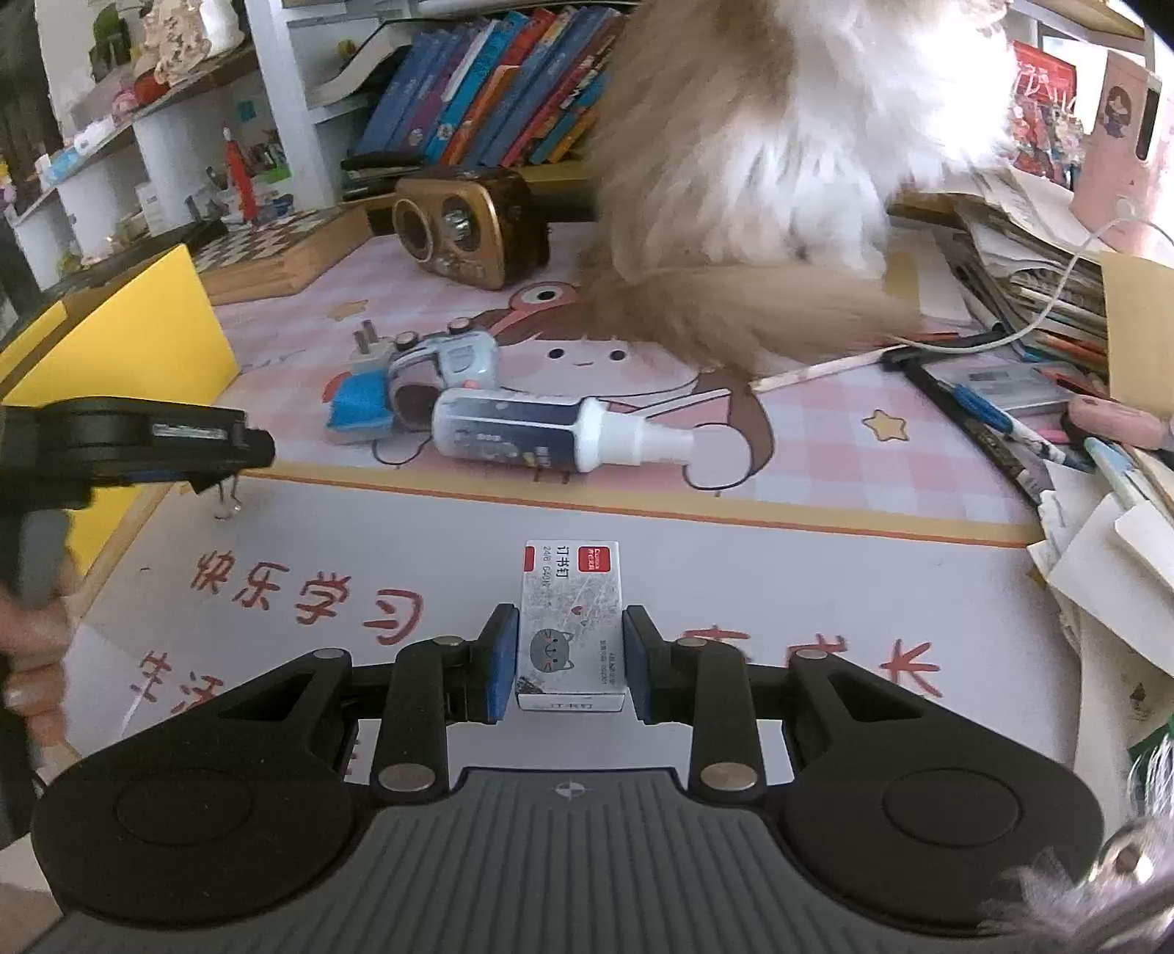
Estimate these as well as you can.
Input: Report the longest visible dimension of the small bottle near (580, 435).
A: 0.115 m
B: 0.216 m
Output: A
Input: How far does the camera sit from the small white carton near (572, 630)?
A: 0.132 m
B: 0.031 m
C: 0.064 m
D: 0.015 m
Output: A
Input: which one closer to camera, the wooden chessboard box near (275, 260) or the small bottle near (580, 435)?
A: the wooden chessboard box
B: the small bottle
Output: B
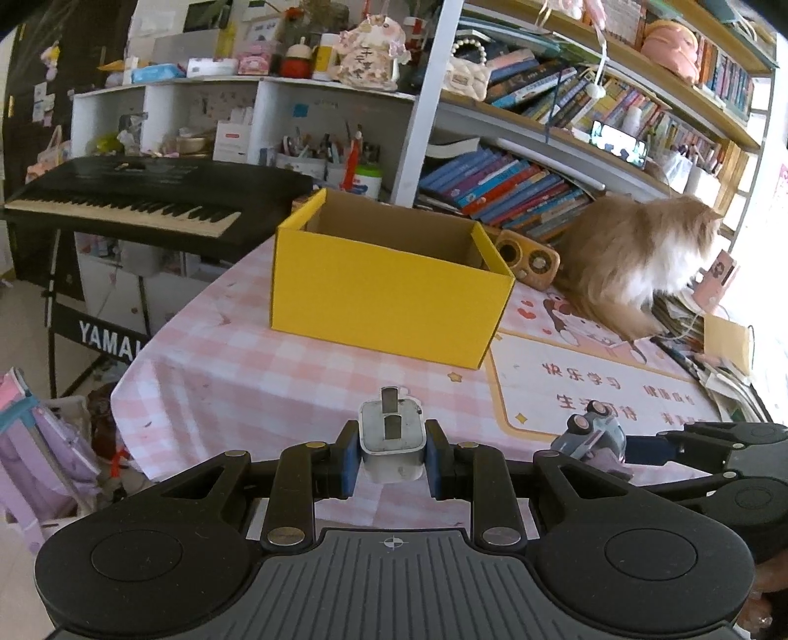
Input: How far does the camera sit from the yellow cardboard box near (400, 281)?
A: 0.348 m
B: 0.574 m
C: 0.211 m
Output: A
